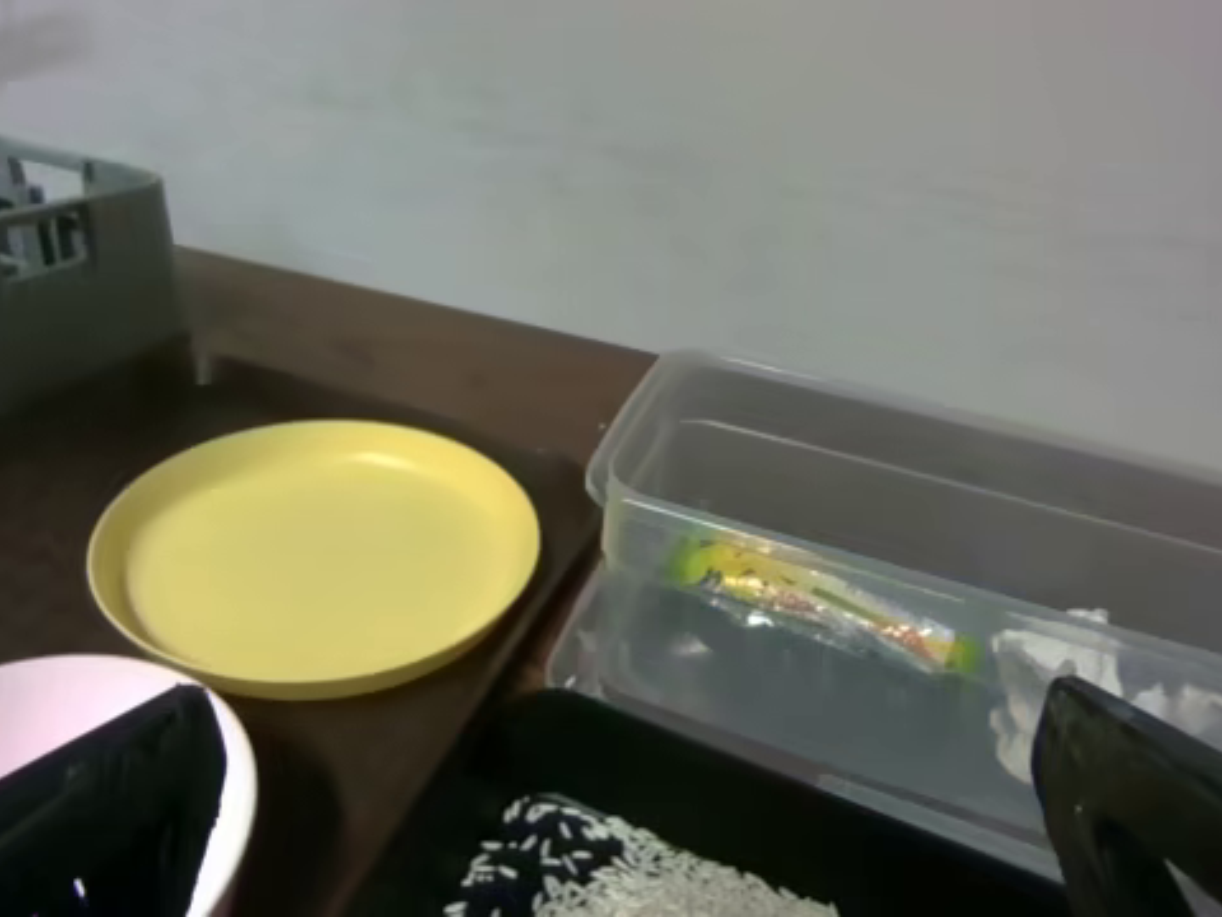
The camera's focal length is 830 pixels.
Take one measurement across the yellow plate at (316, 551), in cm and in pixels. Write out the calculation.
Physical size ≈ 18.1 cm
Edges: (90, 575), (537, 543)
Apparent size = √((537 − 90)² + (575 − 543)²) = 448 px
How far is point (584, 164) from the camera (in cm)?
58.6
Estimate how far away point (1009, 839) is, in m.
0.284
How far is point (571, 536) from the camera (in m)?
0.408
